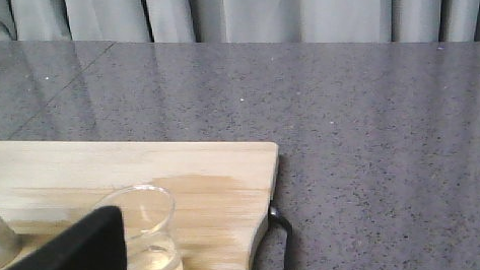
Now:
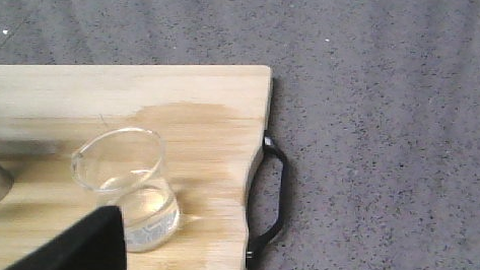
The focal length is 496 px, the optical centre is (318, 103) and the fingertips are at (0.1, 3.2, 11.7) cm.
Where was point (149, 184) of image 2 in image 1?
[156, 245]
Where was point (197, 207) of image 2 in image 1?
out of view
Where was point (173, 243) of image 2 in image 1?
out of view
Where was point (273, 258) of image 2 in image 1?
out of view
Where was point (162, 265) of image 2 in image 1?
out of view
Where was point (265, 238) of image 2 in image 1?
out of view
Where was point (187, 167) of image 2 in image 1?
[194, 234]
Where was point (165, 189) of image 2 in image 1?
[172, 250]
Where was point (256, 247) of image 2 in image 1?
out of view
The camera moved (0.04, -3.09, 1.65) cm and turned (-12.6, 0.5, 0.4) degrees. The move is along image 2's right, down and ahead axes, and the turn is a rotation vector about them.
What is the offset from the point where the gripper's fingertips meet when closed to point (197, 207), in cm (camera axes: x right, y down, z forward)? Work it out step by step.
Same point in image 1: out of view, so can't triangulate
Estimated depth ~ 32.3 cm
Right of the camera = (x - centre x) * depth / focal length = (197 - 318) * 32.3 / 496 = -7.9 cm
Down from the camera = (y - centre y) * depth / focal length = (207 - 103) * 32.3 / 496 = 6.8 cm
From the fingertips = (right, down, depth) - fingertips = (-7.9, 6.8, 32.3) - (0.1, 3.2, 11.7) = (-8.0, 3.6, 20.6) cm
Would the fingertips close on that exact spot? no
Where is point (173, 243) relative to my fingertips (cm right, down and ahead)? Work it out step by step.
Same point in image 1: out of view, so can't triangulate
Estimated depth ~ 30.3 cm
Right of the camera = (x - centre x) * depth / focal length = (173 - 318) * 30.3 / 496 = -8.9 cm
Down from the camera = (y - centre y) * depth / focal length = (243 - 103) * 30.3 / 496 = 8.6 cm
From the fingertips = (right, down, depth) - fingertips = (-8.9, 8.6, 30.3) - (0.1, 3.2, 11.7) = (-9.0, 5.4, 18.6) cm
Would the fingertips close on that exact spot? no
